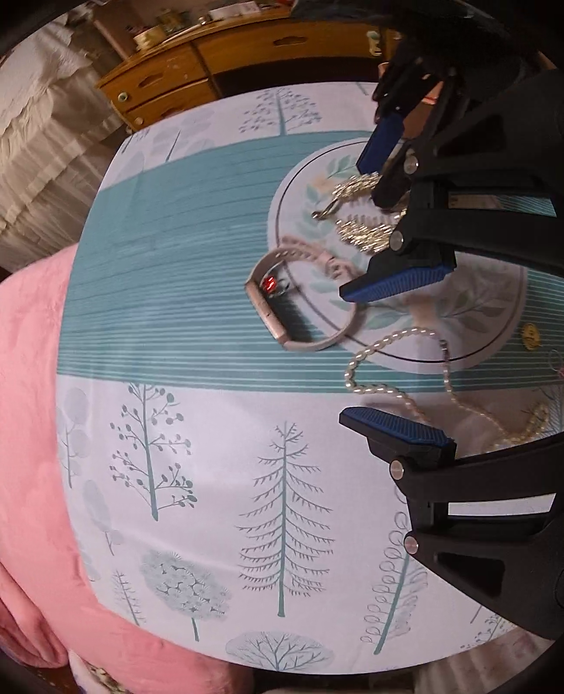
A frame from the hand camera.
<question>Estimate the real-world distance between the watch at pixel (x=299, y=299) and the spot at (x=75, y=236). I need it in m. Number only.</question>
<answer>1.435</answer>
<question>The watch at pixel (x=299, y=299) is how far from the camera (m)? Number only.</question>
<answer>0.162</answer>
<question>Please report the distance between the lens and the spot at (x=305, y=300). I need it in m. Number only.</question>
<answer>0.161</answer>
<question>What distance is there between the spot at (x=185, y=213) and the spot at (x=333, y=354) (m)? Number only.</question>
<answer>0.168</answer>
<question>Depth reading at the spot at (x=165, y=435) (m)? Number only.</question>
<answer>0.169</answer>
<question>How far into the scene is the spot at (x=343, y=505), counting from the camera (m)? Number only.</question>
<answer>0.137</answer>
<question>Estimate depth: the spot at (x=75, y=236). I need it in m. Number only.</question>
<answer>0.990</answer>
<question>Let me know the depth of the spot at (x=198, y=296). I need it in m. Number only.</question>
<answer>0.179</answer>
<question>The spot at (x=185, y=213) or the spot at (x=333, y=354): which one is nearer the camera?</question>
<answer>spot at (x=333, y=354)</answer>
